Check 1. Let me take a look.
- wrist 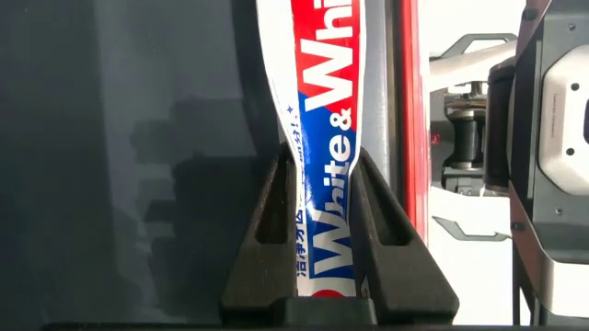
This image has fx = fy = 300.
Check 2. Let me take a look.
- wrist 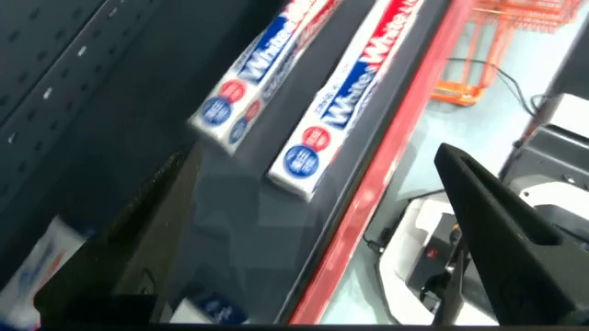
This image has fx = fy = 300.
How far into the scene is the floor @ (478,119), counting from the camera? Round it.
44 in
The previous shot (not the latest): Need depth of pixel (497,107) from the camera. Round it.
14 in
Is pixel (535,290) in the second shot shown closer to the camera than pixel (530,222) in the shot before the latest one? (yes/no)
yes
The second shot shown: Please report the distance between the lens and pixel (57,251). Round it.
9 in
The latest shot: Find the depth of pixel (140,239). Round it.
3 in
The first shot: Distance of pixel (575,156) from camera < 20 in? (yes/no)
yes
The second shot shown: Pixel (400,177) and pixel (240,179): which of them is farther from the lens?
pixel (400,177)
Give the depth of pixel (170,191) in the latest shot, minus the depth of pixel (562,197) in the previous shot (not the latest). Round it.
-7 in
